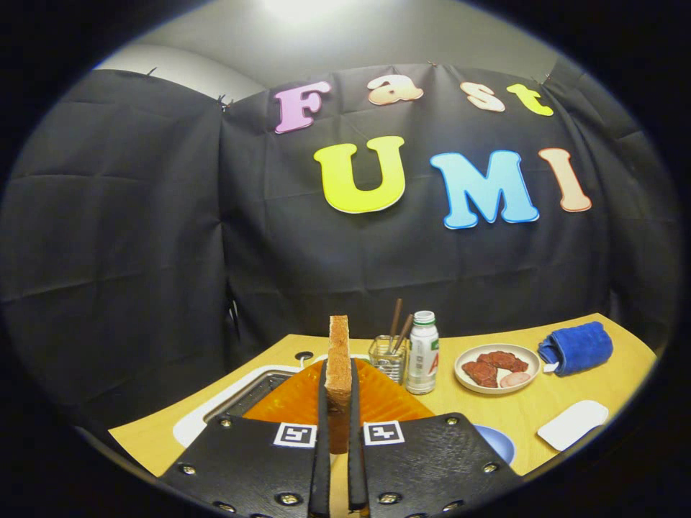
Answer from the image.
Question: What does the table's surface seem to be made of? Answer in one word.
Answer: Wood

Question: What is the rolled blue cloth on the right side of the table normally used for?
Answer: A cloth like that is normally used for wiping or drying things.

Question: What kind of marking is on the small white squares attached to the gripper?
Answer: They have black-and-white blocky patterns that look like machine-readable markers.

Question: ok so the white bottle near <423, 352> and the spot at pixel <206, 293>, which one is further away from the camera in this shot
Answer: spot at pixel <206, 293>

Question: So how far away from us is the spot near <240, 403> in this picture (cm)? Leave out the unit.
Answer: 22.1

